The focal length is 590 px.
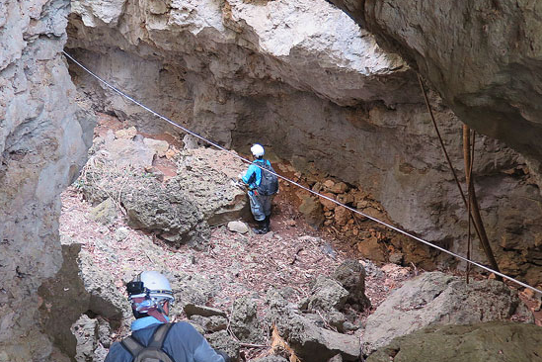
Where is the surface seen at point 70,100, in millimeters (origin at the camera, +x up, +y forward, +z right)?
(504, 3599, -1256)

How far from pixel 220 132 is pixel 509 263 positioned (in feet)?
17.2

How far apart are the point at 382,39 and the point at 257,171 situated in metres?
4.54

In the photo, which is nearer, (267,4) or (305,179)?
(267,4)

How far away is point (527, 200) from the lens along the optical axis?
7482 millimetres

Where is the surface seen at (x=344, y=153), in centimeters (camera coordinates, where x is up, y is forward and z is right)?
(44, 942, 115)

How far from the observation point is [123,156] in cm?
866

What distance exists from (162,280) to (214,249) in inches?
164

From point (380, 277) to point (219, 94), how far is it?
4.43 meters

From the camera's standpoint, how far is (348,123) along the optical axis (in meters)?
9.01

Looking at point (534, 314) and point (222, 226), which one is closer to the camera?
point (534, 314)

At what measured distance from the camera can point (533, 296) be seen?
21.8 feet

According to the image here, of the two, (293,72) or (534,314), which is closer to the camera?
(534,314)

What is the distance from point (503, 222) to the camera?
7.66 m

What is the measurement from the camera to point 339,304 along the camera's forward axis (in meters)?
5.88

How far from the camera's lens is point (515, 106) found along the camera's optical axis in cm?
307

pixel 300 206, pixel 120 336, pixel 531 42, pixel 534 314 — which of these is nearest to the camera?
pixel 531 42

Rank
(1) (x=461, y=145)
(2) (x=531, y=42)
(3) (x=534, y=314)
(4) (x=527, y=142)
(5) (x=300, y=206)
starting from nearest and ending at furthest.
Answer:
1. (2) (x=531, y=42)
2. (4) (x=527, y=142)
3. (3) (x=534, y=314)
4. (1) (x=461, y=145)
5. (5) (x=300, y=206)

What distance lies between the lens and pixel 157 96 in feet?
36.7

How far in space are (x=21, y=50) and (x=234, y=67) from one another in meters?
6.36

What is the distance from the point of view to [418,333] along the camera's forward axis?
3756mm

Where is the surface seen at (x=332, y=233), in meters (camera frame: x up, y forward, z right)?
(-0.79, 8.91, 0.91)

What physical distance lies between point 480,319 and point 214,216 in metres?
3.89
